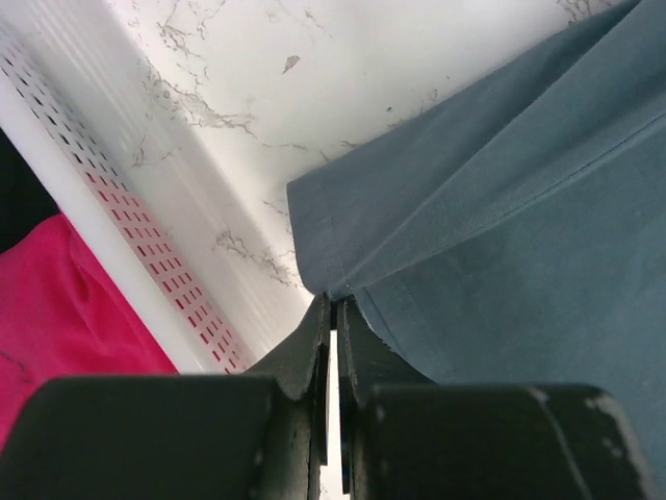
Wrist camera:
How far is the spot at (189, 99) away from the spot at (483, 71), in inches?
roughly 6.7 inches
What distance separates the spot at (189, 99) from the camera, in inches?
roughly 9.6 inches
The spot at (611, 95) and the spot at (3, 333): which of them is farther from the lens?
the spot at (3, 333)
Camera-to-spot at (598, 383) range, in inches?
roughly 9.9 inches
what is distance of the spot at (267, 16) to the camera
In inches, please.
roughly 9.0 inches
